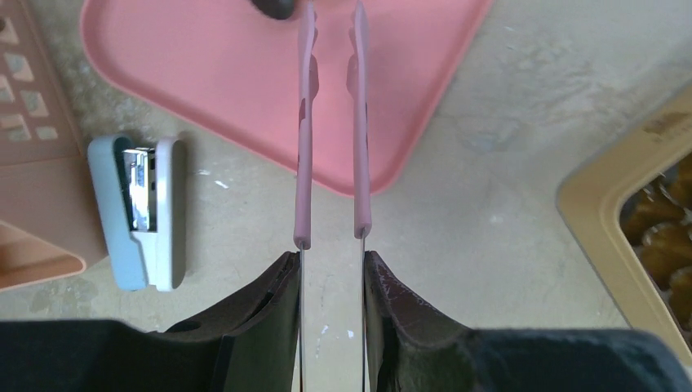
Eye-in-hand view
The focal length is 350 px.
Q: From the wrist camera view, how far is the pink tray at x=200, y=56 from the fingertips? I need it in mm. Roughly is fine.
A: 169 millimeters.
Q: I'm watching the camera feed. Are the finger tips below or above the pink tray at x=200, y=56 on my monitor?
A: Below.
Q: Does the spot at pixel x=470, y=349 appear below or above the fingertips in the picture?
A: Below.
